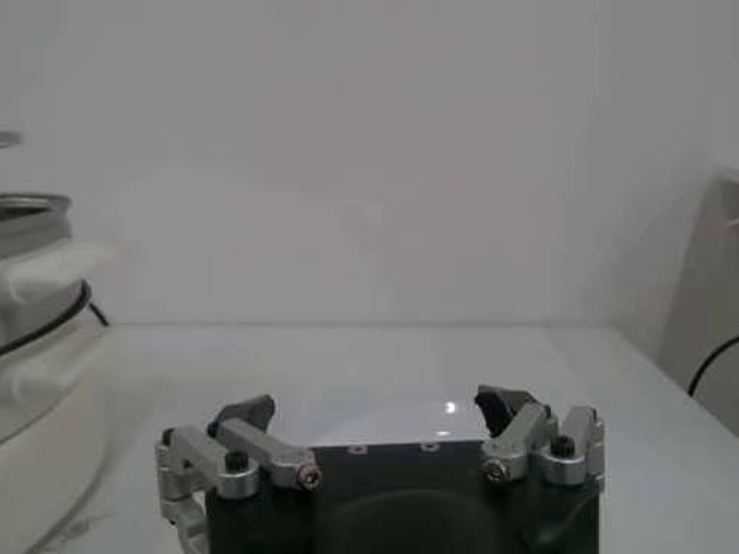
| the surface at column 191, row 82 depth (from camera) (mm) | 606 |
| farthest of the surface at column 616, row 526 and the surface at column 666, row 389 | surface at column 666, row 389 |
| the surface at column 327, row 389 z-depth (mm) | 537 |
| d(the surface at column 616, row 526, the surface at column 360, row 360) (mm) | 321 |
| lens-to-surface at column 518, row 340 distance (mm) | 655 |
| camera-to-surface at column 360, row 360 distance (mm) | 602 |
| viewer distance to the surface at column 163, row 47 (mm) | 593 |
